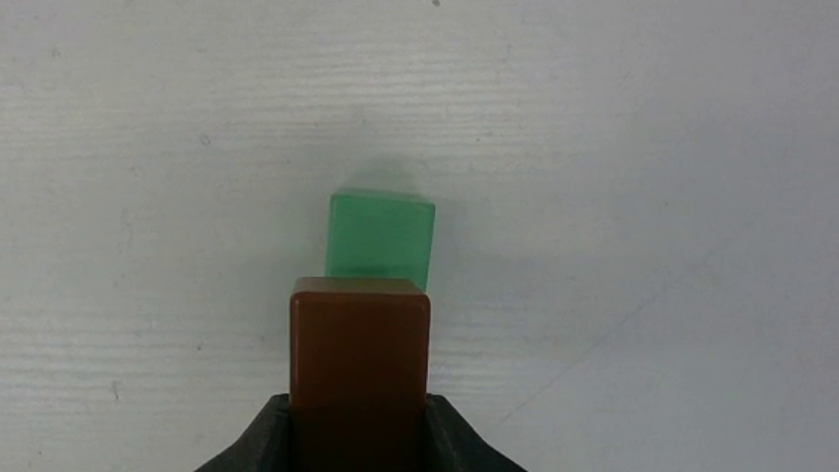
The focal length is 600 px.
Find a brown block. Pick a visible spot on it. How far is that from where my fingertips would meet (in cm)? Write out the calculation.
Where the fingertips would meet: at (361, 394), depth ≈ 14.9 cm
Brown block: at (360, 329), depth ≈ 12.6 cm
Ahead = object depth - fingertip depth = 12.6 - 14.9 = -2.3 cm
Right of the fingertips ≈ 0.0 cm
Down from the fingertips ≈ -1.7 cm
Distance = √(ahead² + right² + down²) = √((-2.3)² + 0.0² + (-1.7)²) = 2.9 cm
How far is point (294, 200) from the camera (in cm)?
19.2
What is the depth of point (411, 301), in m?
0.126
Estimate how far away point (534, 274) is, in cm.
20.2
